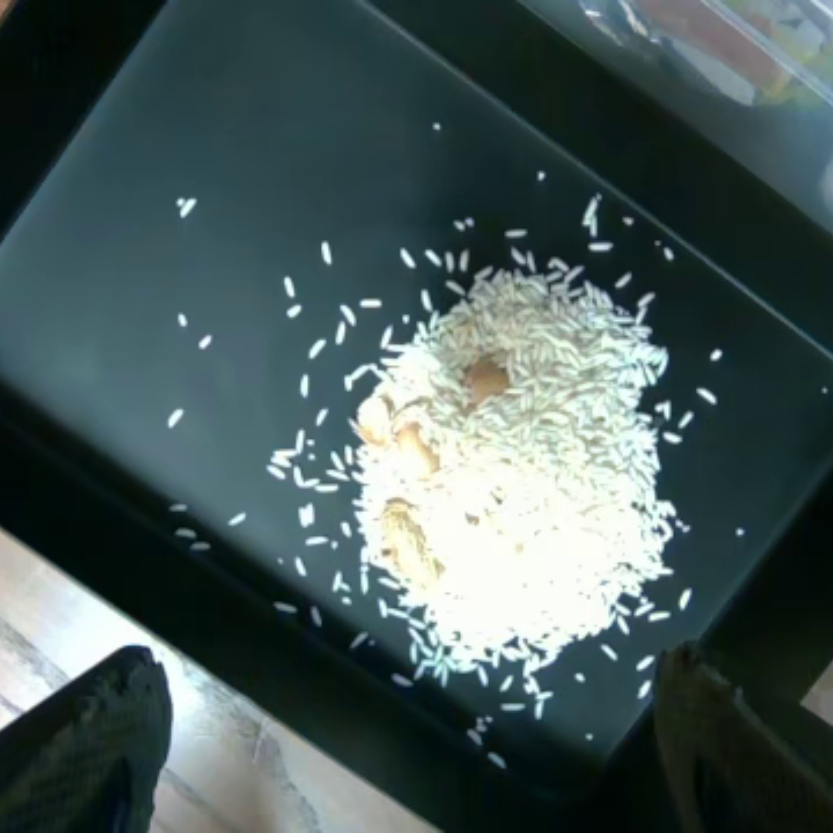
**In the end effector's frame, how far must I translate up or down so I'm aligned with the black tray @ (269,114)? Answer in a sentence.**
The up/down offset of the black tray @ (269,114) from the tool axis, in the tool frame, is 0.055 m up.

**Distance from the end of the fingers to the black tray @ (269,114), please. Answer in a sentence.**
The black tray @ (269,114) lies roughly 0.183 m from the fingertips.

